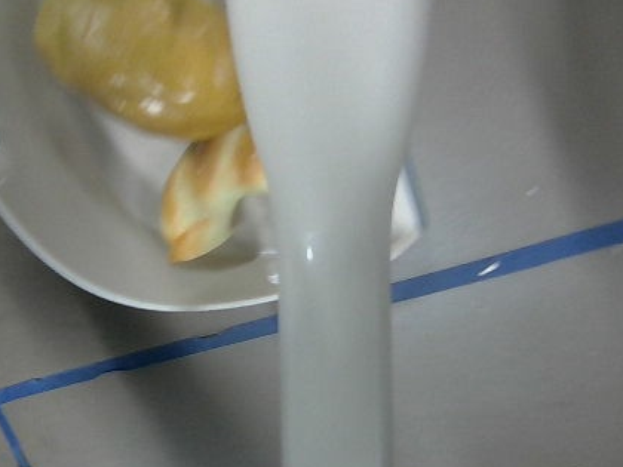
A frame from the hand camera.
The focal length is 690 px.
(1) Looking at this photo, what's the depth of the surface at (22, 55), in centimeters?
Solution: Close to 34.1 cm.
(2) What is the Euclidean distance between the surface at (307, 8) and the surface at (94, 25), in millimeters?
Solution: About 196 mm.
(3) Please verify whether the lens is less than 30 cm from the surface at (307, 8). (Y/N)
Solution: Y
